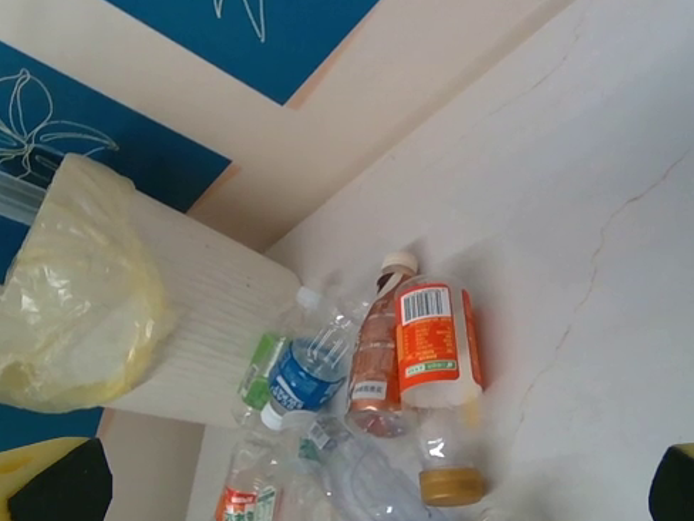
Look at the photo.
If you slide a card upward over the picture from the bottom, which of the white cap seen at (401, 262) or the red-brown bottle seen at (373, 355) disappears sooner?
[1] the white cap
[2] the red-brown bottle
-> 2
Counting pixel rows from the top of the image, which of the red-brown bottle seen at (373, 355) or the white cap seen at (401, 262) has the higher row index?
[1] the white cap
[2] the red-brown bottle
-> 2
